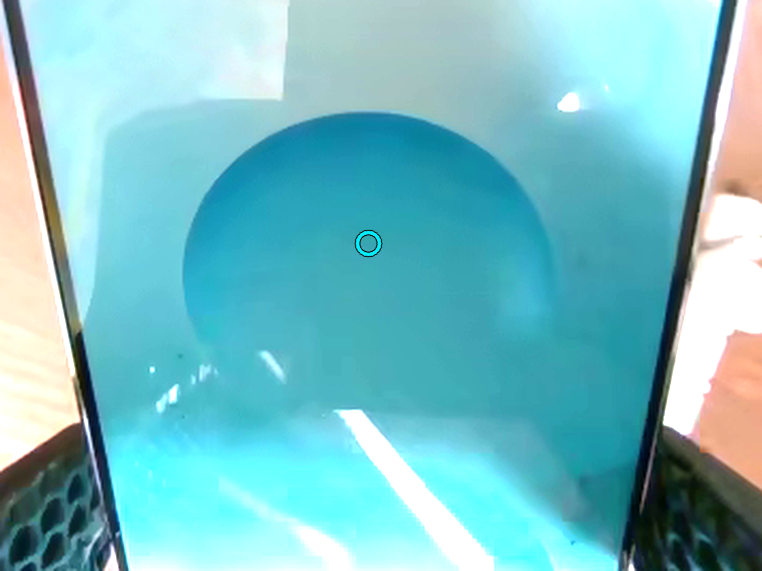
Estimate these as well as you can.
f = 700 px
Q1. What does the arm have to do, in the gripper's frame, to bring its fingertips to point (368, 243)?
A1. Right 0.2 cm / up 3.8 cm / back 0.5 cm

